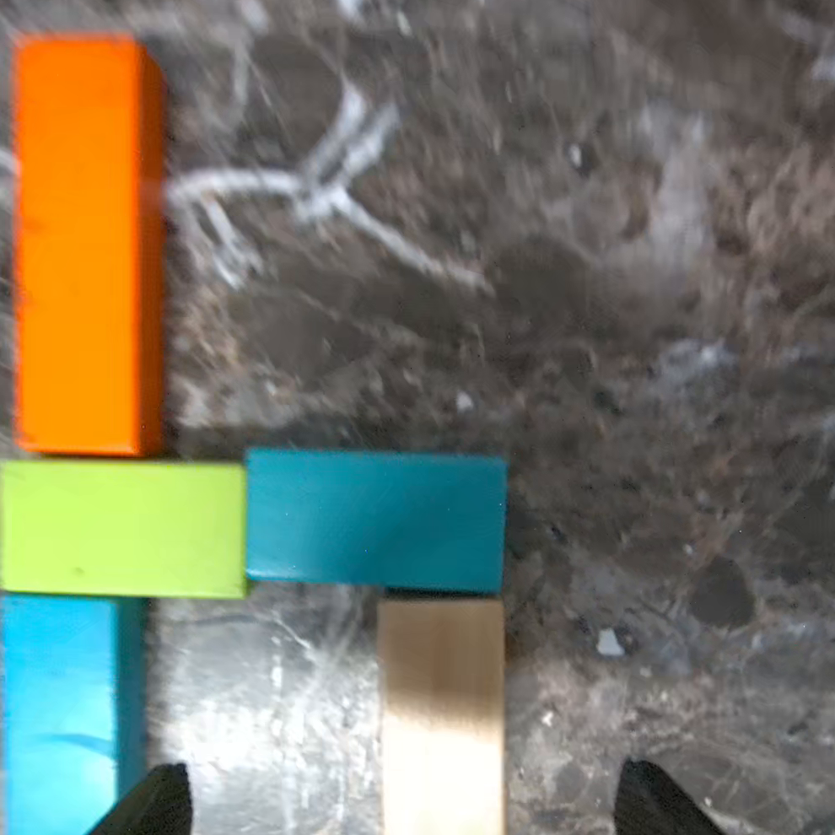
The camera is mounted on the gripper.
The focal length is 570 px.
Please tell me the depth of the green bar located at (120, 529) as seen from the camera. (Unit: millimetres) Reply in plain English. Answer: The estimated depth of the green bar located at (120, 529) from the camera is 135 mm.
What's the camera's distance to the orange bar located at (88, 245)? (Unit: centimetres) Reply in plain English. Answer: Relative to the camera, the orange bar located at (88, 245) sits at a depth of 13.2 cm.
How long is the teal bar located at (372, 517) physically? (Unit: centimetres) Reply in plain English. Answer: The object referred to as the teal bar located at (372, 517) is roughly 6.0 cm long.
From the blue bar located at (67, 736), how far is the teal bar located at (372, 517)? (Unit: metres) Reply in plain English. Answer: The 3D distance between the blue bar located at (67, 736) and the teal bar located at (372, 517) comes to 0.090 m.
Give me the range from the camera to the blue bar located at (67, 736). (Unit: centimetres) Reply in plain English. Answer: The blue bar located at (67, 736) has a depth from the camera of 13.9 cm.
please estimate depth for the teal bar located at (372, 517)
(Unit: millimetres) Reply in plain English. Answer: Measured from the camera, the teal bar located at (372, 517) is 133 mm away.
